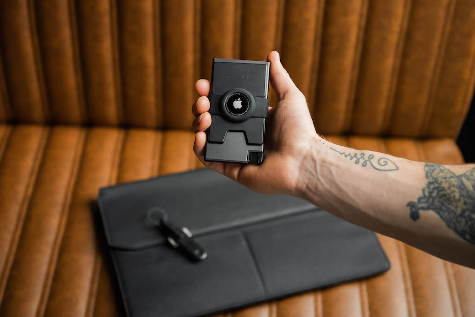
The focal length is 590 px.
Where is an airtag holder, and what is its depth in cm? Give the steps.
Position in the image: (237, 105)
Edge pixels: (220, 107), (255, 102)
Apparent span = √((255 − 220)² + (107 − 102)²) = 35 px
Real span ≈ 3.6 cm
Depth = focal length × real span ÷ apparent span = 590 × 3.6 ÷ 35 = 60.7 cm
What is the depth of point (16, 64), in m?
0.760
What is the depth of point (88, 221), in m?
0.707
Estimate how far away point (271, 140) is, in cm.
63.9
